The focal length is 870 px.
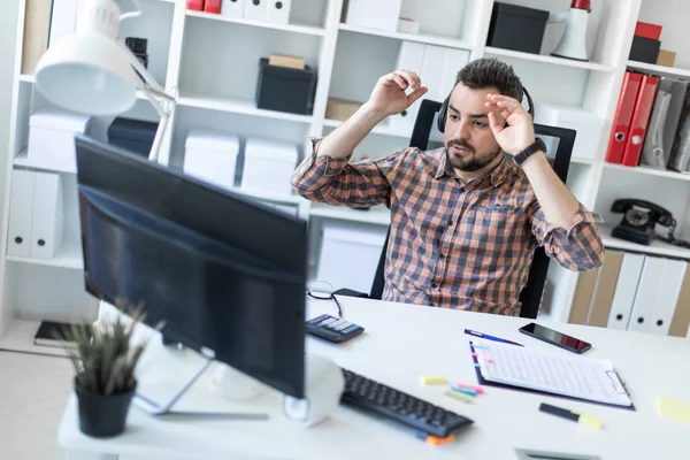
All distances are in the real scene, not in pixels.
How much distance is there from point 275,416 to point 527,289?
1.15m

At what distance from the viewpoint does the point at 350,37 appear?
3.29 metres

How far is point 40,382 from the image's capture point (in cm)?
297

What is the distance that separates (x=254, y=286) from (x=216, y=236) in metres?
0.09

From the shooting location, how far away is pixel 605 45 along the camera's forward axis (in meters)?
3.24

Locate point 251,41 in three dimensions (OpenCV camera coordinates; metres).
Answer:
(-0.35, -0.70, 3.27)

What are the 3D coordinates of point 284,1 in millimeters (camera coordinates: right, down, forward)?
(-205, -775, 2967)

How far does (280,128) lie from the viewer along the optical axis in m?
3.38

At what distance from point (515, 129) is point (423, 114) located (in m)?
0.36

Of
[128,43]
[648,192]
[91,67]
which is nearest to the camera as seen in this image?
[91,67]

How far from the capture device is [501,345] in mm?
1856

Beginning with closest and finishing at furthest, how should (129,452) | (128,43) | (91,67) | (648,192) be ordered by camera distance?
(129,452)
(91,67)
(128,43)
(648,192)

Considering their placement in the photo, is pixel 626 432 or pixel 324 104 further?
pixel 324 104

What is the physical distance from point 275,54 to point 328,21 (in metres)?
0.25

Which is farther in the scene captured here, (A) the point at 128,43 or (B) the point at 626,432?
(A) the point at 128,43

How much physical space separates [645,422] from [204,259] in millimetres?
885

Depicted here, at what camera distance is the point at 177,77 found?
3.02 metres

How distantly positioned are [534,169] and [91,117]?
1.83 meters

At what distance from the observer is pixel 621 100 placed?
10.2ft

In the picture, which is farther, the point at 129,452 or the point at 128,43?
the point at 128,43

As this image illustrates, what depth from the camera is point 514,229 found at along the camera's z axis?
7.31ft

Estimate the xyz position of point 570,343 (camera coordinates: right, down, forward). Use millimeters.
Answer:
(500, 251, 1932)

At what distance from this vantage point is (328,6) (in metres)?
3.07
